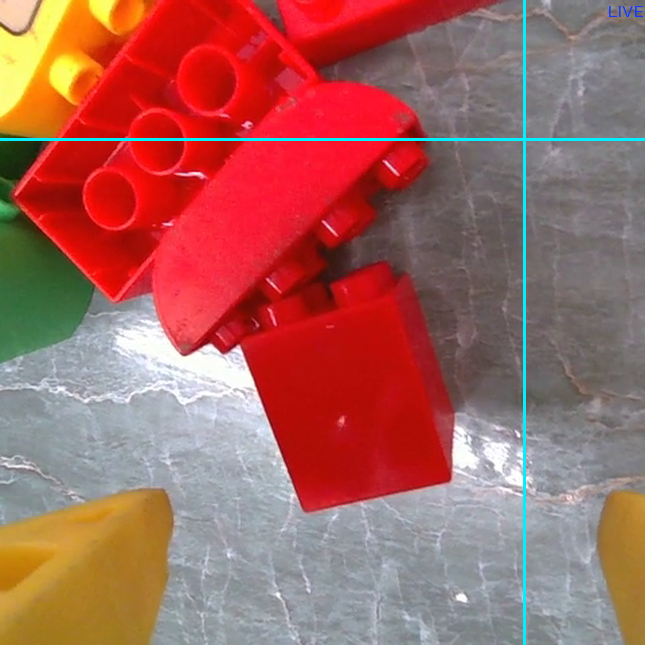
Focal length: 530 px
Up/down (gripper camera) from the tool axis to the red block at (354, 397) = up
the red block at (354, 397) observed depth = 10cm
